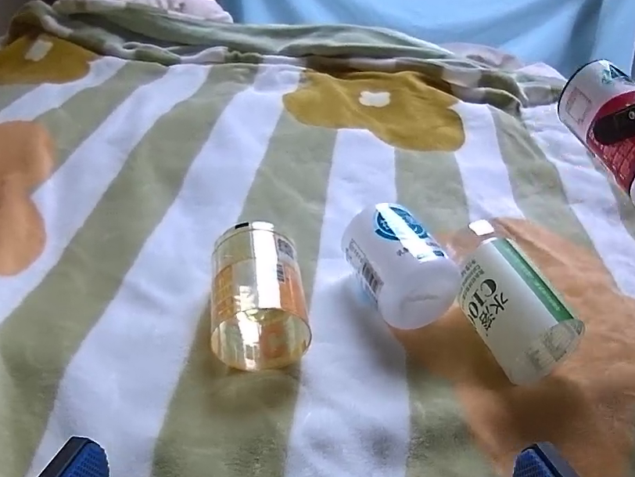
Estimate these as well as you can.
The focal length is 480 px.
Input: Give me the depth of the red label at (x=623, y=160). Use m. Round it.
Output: Depth: 0.26 meters.
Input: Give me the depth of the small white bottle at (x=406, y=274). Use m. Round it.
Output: Depth: 0.30 meters.
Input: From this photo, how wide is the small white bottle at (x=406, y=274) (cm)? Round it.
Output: 6 centimeters
